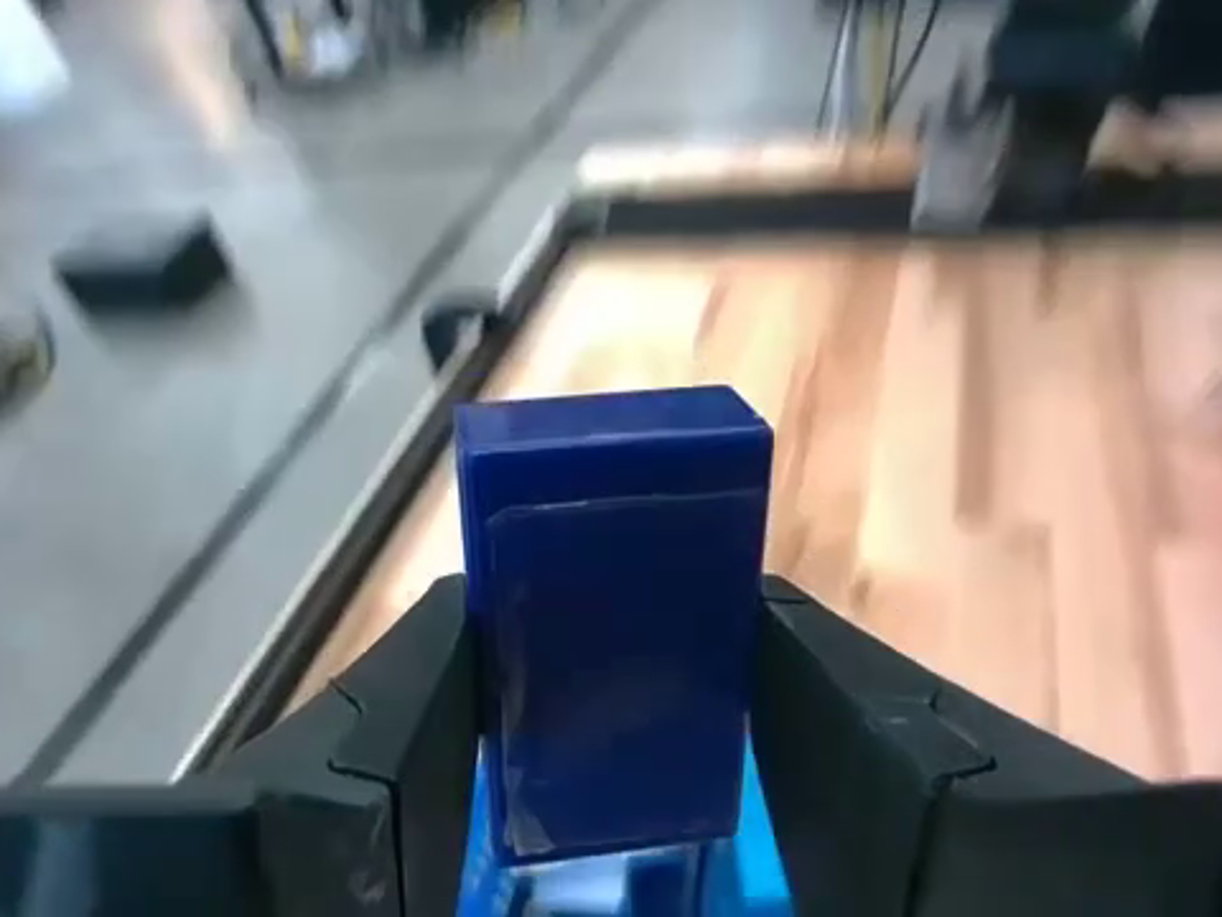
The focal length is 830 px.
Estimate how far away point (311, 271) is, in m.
2.71
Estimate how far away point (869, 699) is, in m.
0.07
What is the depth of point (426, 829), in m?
0.07
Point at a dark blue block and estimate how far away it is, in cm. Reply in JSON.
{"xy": [612, 480], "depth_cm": 8.8}
